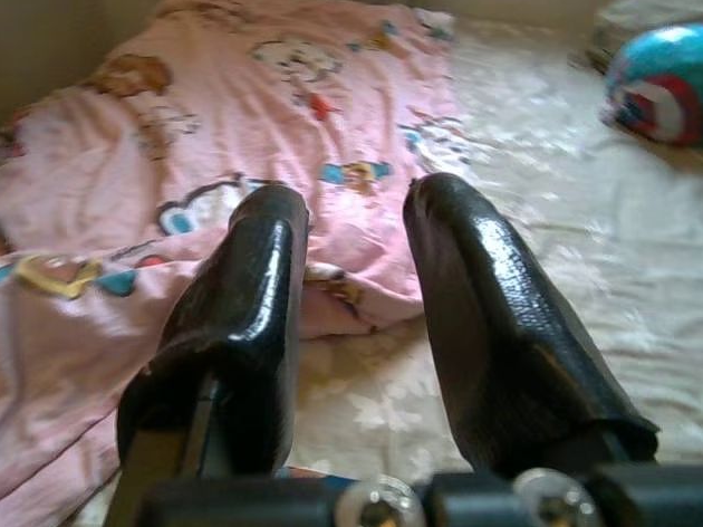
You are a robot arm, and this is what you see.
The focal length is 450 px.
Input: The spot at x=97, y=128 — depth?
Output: 62.3 cm
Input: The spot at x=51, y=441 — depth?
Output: 33.6 cm
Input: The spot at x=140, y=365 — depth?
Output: 37.8 cm
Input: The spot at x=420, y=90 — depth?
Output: 81.9 cm
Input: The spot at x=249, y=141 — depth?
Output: 64.3 cm
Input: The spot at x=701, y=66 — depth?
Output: 70.6 cm
